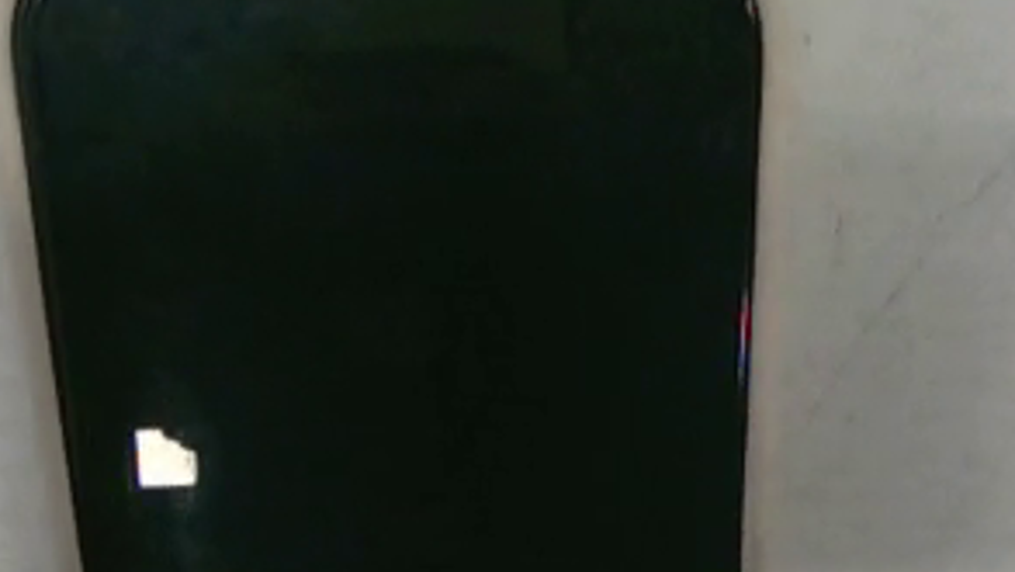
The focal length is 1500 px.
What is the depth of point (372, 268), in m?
0.146
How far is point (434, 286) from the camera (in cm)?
14.7
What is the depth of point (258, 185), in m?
0.142
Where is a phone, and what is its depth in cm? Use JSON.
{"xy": [389, 136], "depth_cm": 14.1}
